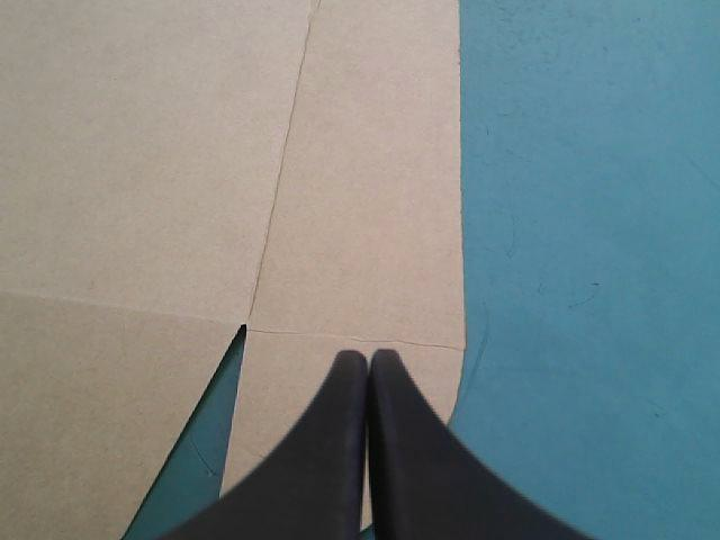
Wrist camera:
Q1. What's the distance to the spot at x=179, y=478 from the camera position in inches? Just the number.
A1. 8.7

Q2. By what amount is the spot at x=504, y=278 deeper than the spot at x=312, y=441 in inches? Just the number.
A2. 7.6

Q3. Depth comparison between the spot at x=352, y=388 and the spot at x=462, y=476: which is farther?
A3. spot at x=352, y=388

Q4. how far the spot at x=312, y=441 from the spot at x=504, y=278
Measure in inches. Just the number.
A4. 8.2

